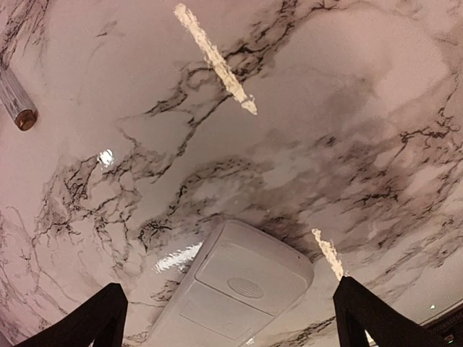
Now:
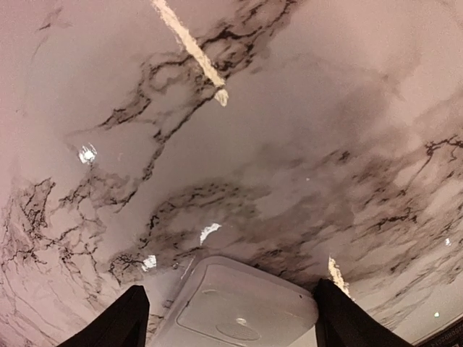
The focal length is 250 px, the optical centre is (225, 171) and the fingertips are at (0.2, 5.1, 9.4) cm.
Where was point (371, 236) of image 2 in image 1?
[357, 210]
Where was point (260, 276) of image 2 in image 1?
[266, 236]
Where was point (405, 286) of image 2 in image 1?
[394, 264]
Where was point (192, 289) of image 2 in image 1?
[209, 244]
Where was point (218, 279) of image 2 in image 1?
[233, 235]
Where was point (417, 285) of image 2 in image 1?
[406, 264]
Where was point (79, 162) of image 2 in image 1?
[125, 141]
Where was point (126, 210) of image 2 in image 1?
[161, 181]
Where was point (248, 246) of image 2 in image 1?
[257, 212]
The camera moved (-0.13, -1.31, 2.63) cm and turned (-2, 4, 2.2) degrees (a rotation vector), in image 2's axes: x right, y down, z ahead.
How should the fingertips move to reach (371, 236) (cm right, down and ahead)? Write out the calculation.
Match in image 1: (357, 210)
Lens distortion: too large to triangulate
Estimated depth ≈ 8.3 cm
Right of the camera ≈ 5.7 cm
Down from the camera ≈ 2.5 cm
Offset = (right, down, depth) - fingertips = (5.7, 2.5, 8.3) - (0.2, 5.1, 9.4) = (5.5, -2.6, -1.1) cm
Would closing now pinch that exact spot? no
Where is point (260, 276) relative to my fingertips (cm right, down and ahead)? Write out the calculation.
Match in image 1: (266, 236)
Lens distortion: too large to triangulate
Estimated depth ≈ 8.7 cm
Right of the camera ≈ 1.3 cm
Down from the camera ≈ 3.9 cm
Offset = (right, down, depth) - fingertips = (1.3, 3.9, 8.7) - (0.2, 5.1, 9.4) = (1.1, -1.2, -0.7) cm
Would closing now pinch that exact spot? maybe
